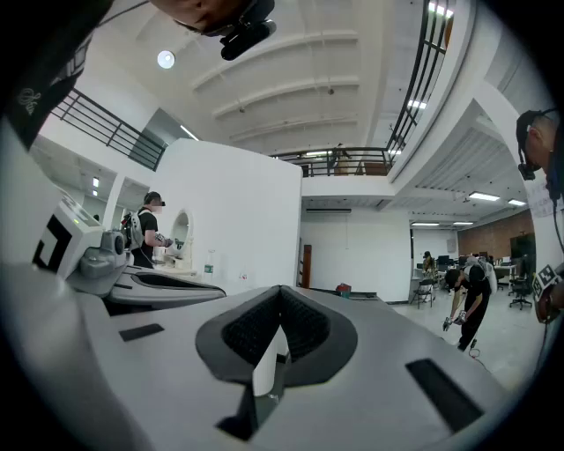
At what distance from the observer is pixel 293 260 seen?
111.7 centimetres

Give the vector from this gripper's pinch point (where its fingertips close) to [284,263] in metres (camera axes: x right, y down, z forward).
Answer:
(0.015, 0.313, 1.023)

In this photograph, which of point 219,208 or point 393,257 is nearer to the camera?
point 219,208

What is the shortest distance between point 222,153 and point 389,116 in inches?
166.70

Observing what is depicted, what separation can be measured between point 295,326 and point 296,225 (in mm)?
1103

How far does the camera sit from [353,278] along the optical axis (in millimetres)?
2905

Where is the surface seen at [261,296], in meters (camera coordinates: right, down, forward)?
(-0.017, 0.057, 0.094)

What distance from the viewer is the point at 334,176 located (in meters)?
2.681

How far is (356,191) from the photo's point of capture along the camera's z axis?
2.469m

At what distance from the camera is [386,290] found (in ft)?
8.469

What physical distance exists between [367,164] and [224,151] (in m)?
2.874

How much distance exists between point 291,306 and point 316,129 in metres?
5.415

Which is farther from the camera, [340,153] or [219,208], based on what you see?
[340,153]

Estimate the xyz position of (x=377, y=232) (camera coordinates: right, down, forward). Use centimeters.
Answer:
(237.7, 25.9, 294.9)

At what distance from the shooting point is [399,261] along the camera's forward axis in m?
2.620

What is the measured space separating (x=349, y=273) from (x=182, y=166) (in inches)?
168.89

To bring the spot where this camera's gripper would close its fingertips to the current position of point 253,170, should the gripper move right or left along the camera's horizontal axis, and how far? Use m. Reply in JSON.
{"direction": "left", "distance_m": 0.340}

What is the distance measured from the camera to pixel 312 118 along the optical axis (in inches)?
149.68

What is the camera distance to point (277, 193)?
4.289 ft

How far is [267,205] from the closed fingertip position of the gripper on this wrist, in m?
1.227

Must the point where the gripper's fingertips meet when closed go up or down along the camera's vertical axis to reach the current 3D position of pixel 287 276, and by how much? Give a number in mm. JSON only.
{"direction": "down", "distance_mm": 414}

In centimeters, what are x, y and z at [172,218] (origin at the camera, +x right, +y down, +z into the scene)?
(-175.9, -4.7, 175.6)

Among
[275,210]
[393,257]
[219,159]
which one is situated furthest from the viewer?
[393,257]

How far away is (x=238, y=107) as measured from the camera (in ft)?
11.143

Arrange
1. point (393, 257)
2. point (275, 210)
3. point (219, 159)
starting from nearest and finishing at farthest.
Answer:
point (275, 210) < point (219, 159) < point (393, 257)

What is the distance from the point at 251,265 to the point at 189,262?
929mm

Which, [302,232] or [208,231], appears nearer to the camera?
[208,231]
